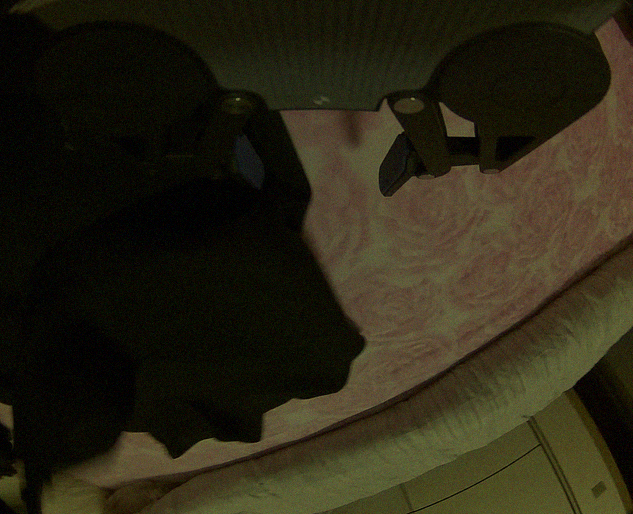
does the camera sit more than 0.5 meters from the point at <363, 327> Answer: no
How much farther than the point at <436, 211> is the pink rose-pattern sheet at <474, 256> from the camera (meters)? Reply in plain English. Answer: Around 0.045 meters deeper.
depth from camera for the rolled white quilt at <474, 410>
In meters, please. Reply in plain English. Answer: I'd say 0.359 meters.
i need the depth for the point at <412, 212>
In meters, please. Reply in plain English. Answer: Estimated at 0.227 meters.
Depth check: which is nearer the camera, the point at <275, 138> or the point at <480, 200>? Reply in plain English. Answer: That would be the point at <275, 138>.
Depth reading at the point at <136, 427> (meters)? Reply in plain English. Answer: Approximately 0.324 meters.
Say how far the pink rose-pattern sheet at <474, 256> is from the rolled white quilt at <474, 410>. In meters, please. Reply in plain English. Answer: Roughly 0.256 meters.
